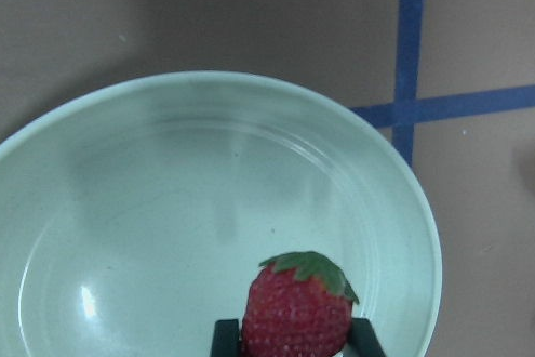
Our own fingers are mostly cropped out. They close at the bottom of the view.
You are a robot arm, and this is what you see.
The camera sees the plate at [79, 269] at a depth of 18.7 centimeters.
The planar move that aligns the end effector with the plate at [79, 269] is 7.8 centimeters to the left and 1.6 centimeters up.
